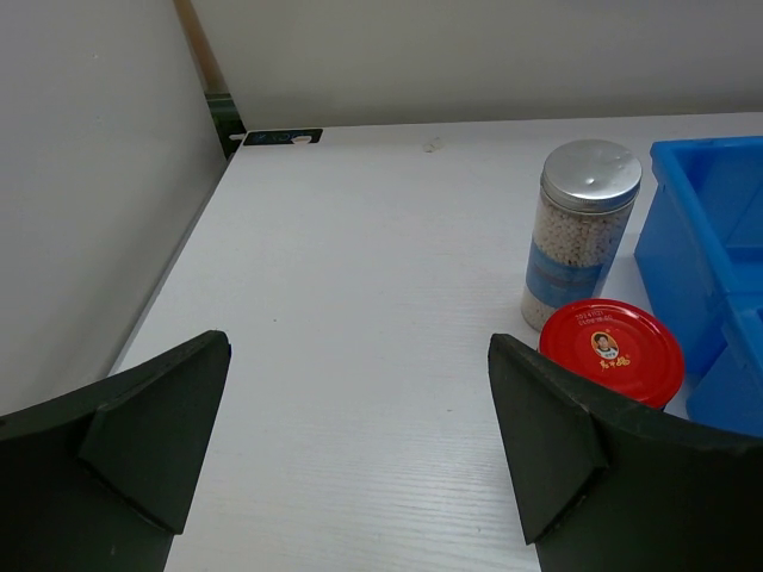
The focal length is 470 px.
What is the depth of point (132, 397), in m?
0.093
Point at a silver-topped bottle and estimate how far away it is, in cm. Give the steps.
Pixel: (581, 232)
Opposite edges: (533, 229), (619, 243)
Span in pixels = sqrt((619 - 533)^2 + (243 - 229)^2) = 87 px
True span ≈ 5.6 cm
Distance from the camera = focal length * true span / span in pixels = 470 * 5.6 / 87 = 30.3 cm
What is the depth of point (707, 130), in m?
0.533
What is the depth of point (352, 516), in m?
0.323
